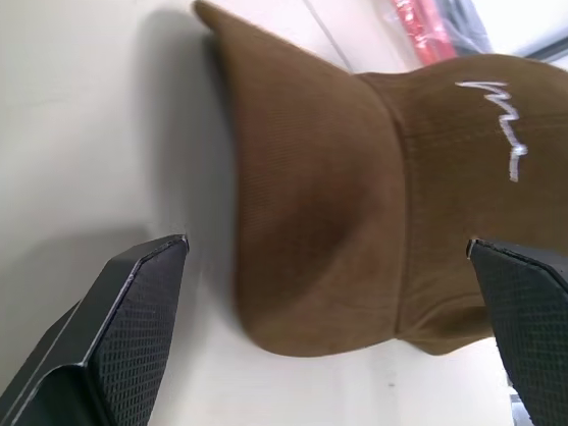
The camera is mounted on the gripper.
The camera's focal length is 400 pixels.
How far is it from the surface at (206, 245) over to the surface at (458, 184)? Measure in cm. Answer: My estimate is 10.6 centimeters.
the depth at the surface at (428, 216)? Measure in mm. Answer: The surface at (428, 216) sits about 167 millimeters away.
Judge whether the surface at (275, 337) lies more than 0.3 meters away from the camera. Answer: Nope
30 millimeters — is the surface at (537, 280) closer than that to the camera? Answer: Nope
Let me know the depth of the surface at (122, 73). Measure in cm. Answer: Maybe 11.8 centimeters.
